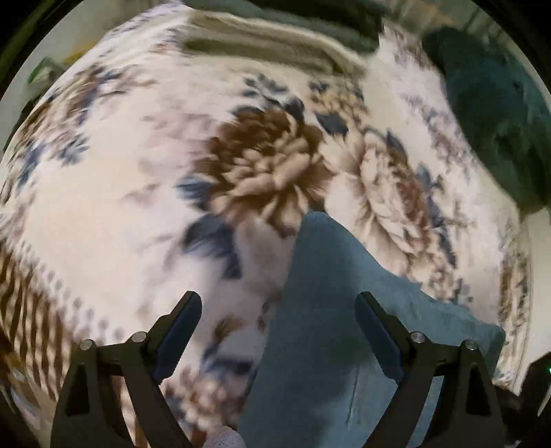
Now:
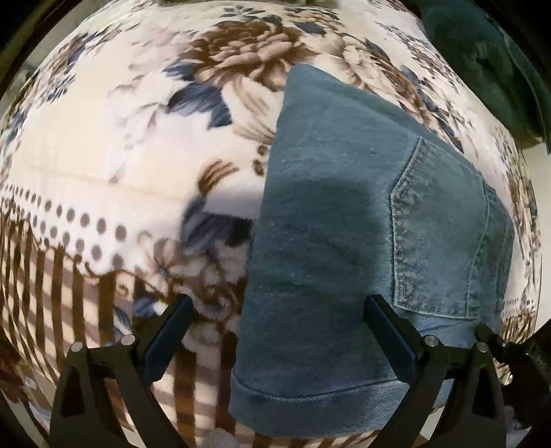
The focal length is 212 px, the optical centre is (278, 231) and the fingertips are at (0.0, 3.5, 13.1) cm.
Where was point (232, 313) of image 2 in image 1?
[235, 412]
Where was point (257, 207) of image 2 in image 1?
[259, 353]
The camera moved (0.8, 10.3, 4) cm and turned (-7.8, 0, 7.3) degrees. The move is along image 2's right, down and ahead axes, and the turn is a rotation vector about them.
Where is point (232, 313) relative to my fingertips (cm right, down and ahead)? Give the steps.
Match in image 1: (235, 412)
Lens distortion: too large to triangulate
Estimated depth ~ 12.1 cm
Right of the camera ~ -2.8 cm
Down from the camera ~ 5.0 cm
Offset = (right, down, depth) - fingertips = (-2.8, 5.0, 12.1) - (0.0, 3.5, 13.1) = (-2.8, 1.5, -1.0) cm
Between the fingers? maybe
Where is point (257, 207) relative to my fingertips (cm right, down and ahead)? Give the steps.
Match in image 1: (259, 353)
Lens distortion: too large to triangulate
Estimated depth ~ 13.7 cm
Right of the camera = (x - centre x) * depth / focal length = (257 - 278) * 13.7 / 212 = -1.4 cm
Down from the camera = (y - centre y) * depth / focal length = (207 - 231) * 13.7 / 212 = -1.6 cm
Offset = (right, down, depth) - fingertips = (-1.4, -1.6, 13.7) - (0.0, 3.5, 13.1) = (-1.4, -5.1, 0.6) cm
Between the fingers? no
